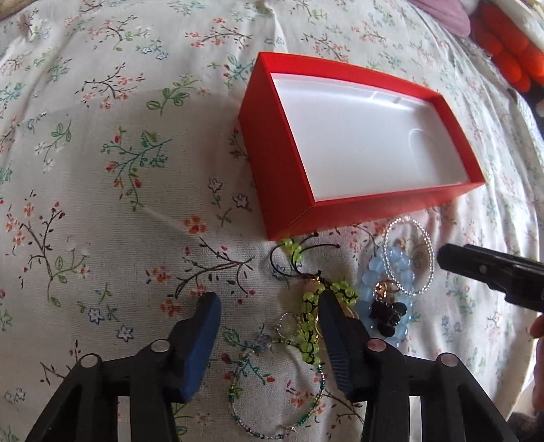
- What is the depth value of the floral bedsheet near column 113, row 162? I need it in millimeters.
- roughly 126 mm
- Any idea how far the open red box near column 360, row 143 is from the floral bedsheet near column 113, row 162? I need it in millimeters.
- roughly 153 mm
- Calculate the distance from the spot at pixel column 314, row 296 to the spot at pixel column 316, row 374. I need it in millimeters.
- roughly 51 mm
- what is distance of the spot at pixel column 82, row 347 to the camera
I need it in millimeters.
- roughly 97 mm
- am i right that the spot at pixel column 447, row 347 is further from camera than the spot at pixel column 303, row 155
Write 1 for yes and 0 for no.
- 1
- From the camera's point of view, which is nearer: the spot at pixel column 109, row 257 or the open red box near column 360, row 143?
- the spot at pixel column 109, row 257
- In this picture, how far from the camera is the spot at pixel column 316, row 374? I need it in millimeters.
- roughly 134 mm
